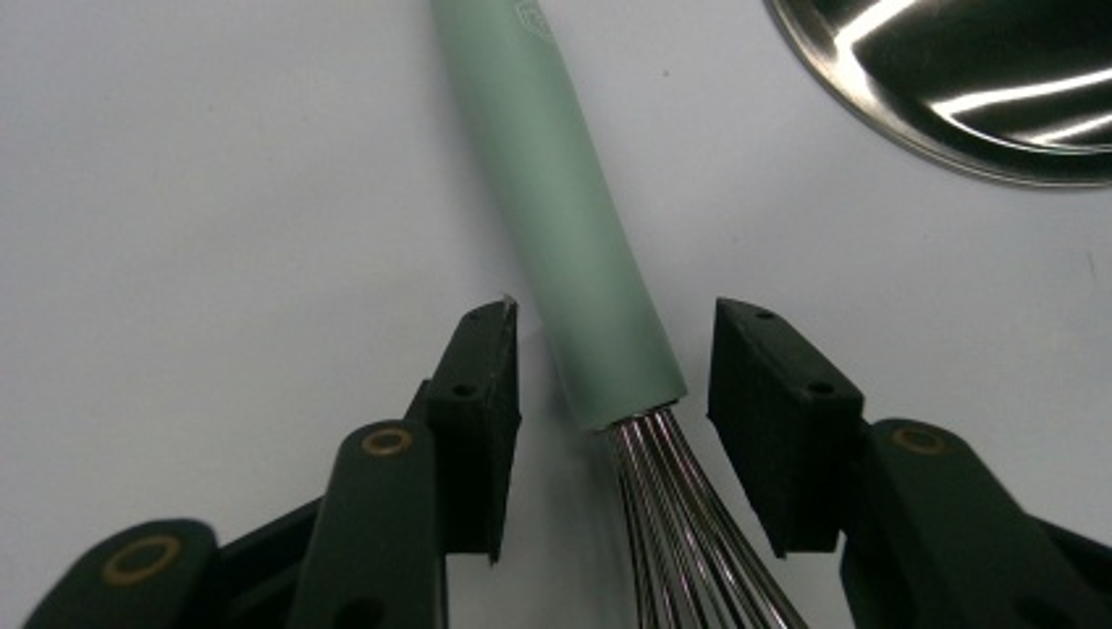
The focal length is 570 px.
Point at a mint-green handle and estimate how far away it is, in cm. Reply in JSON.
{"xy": [615, 360], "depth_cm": 10.1}
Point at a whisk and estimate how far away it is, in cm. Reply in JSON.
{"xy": [704, 583], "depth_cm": 9.9}
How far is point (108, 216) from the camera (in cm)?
13.0
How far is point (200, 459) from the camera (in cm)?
12.2
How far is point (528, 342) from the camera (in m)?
0.13
